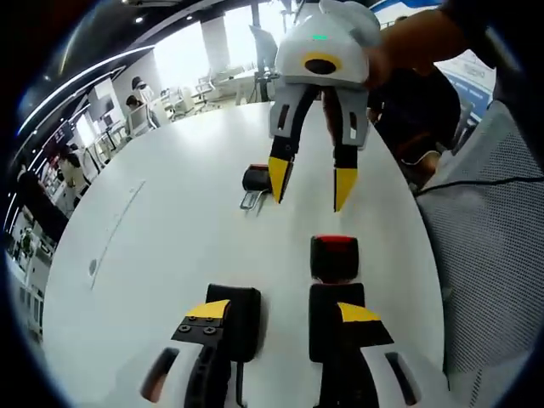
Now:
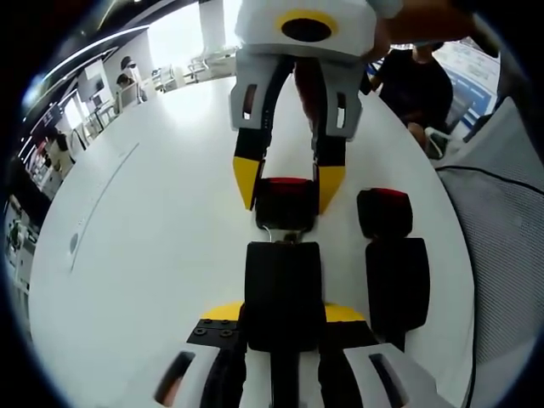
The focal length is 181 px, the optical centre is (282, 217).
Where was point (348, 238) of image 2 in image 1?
[302, 277]
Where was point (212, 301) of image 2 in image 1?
hidden
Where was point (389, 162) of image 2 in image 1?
[361, 198]
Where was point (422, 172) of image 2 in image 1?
[397, 204]
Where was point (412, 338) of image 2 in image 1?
hidden
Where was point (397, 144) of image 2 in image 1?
[375, 174]
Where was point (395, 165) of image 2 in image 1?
[367, 200]
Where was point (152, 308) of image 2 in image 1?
[158, 320]
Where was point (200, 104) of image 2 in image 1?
[198, 142]
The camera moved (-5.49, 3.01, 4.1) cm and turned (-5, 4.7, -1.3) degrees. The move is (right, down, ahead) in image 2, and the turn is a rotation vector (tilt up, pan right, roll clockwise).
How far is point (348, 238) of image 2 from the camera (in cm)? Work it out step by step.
Same point in image 1: (302, 277)
Lens distortion: small
Corrected for the turn = (302, 277) rotated by (5, -4.7, 1.3) degrees = (286, 260)
Parallax in x = 286 − 348 = -62 px
Pixels from centre = 286 − 282 = 4 px
Depth = (focal length × move right − pixels from centre × move ahead) / parallax = (181 × (-5.49) − 4 × 4.1) / (-62) = (-993.69 − 16.4) / (-62) = -1010.09 / (-62) = 16.3 cm
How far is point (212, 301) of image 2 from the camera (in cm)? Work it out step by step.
Same point in image 1: hidden, so can't triangulate
Depth by eye ≈ 12.8 cm
